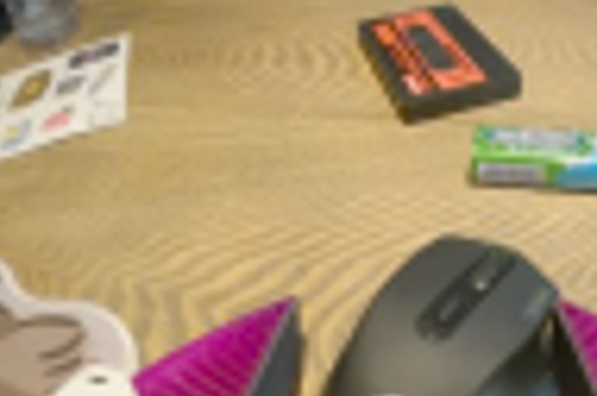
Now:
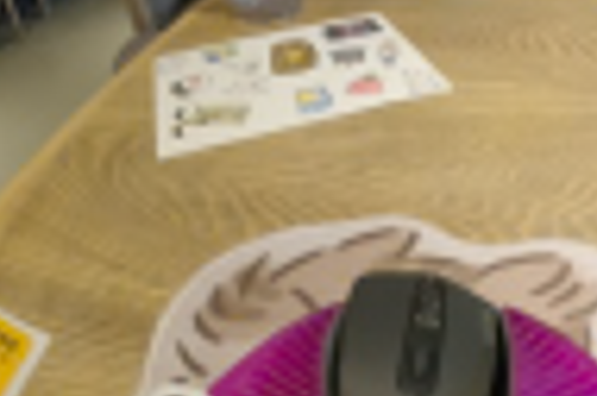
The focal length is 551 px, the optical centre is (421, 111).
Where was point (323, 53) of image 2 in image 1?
[53, 84]
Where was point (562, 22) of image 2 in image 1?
[308, 22]
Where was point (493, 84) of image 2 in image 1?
[166, 111]
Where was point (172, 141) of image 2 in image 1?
out of view
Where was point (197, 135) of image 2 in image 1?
out of view
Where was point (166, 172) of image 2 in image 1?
out of view
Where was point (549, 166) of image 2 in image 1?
[145, 214]
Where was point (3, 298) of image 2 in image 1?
out of view
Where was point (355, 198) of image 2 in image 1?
out of view
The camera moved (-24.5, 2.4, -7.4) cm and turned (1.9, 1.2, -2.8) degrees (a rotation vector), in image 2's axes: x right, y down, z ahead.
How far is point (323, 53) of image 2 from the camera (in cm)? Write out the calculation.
Same point in image 1: (53, 84)
Lens distortion: too large to triangulate
Estimated depth ~ 47.1 cm
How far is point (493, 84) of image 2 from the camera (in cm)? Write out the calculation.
Same point in image 1: (166, 111)
Lens distortion: too large to triangulate
Estimated depth ~ 43.1 cm
